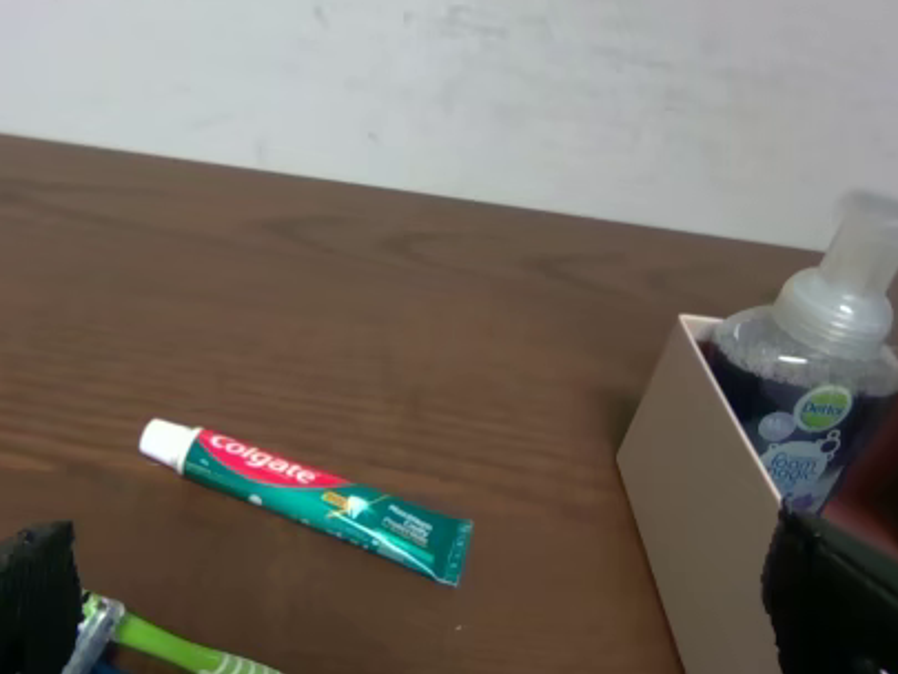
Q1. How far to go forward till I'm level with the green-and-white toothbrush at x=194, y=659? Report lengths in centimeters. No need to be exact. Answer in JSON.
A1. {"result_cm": 9}

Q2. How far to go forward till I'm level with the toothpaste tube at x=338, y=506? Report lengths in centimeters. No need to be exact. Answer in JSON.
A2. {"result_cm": 16}

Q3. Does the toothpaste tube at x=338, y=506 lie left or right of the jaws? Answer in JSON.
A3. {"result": "left"}

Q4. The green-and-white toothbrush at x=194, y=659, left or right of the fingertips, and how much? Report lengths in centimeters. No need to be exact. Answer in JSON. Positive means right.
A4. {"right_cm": -7}

